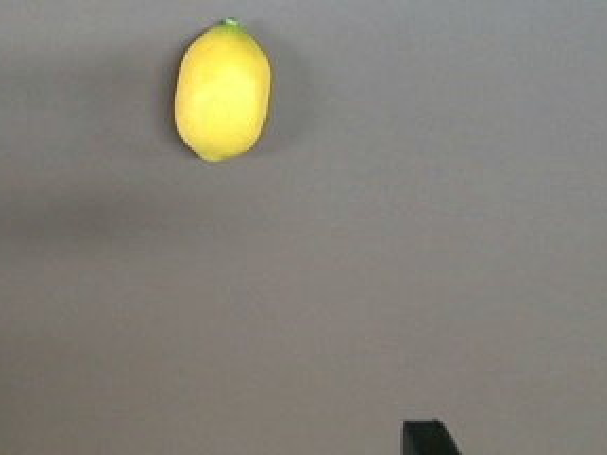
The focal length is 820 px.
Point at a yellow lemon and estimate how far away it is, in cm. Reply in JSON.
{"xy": [224, 70], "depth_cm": 50.4}
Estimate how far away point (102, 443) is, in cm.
62.7
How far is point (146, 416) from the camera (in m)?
0.622
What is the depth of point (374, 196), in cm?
58.5
